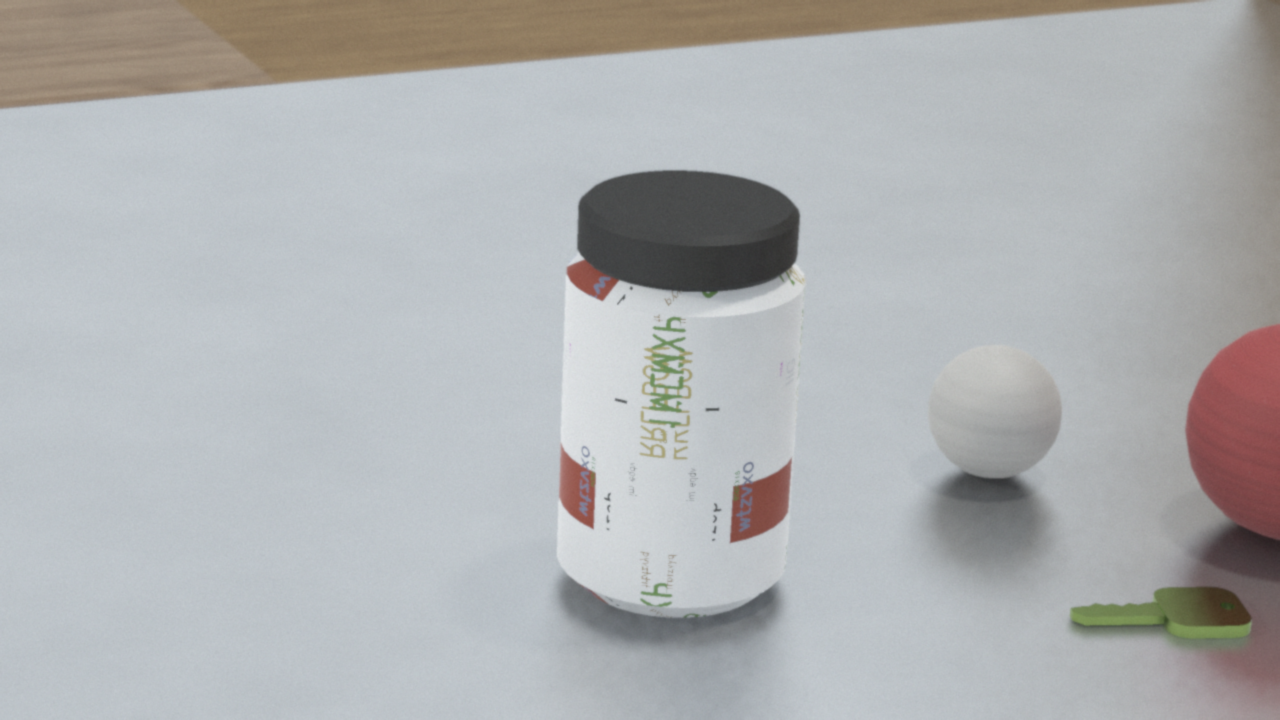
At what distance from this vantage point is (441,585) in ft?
2.368

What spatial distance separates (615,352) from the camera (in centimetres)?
68.1

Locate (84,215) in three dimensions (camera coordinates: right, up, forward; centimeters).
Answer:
(-20.6, 5.4, 99.1)

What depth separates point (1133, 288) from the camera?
3.164ft

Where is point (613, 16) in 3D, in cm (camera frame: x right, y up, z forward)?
(-3.9, 50.2, 390.9)

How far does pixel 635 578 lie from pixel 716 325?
74 mm

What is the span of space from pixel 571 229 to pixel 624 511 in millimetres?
317

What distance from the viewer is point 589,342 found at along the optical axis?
27.05 inches

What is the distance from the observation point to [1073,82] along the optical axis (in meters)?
1.218

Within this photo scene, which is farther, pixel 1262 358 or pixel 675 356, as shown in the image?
pixel 1262 358

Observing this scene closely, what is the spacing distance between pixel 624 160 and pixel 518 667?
0.432 m

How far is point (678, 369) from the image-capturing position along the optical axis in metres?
0.677

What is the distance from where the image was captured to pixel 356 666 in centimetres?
67.8

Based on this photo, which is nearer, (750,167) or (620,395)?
(620,395)

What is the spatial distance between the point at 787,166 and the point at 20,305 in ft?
1.080

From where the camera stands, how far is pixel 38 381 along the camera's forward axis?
842 millimetres

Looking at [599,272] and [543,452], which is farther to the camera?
[543,452]

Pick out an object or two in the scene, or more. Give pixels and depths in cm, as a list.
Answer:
- jar (680, 391): 67.9 cm
